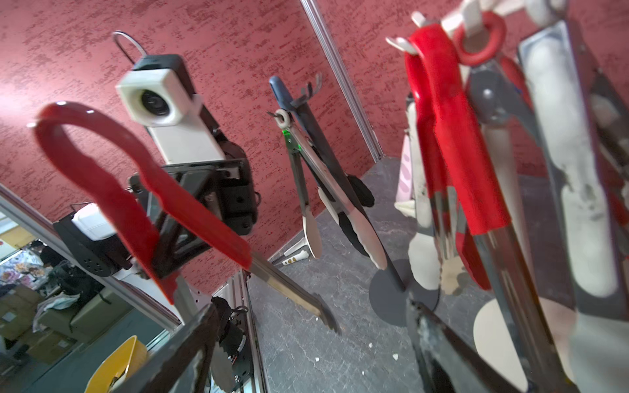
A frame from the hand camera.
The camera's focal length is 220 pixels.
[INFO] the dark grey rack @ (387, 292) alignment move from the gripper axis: Right: 16.2cm / down: 30.0cm.
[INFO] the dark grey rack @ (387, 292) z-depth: 47.0cm.
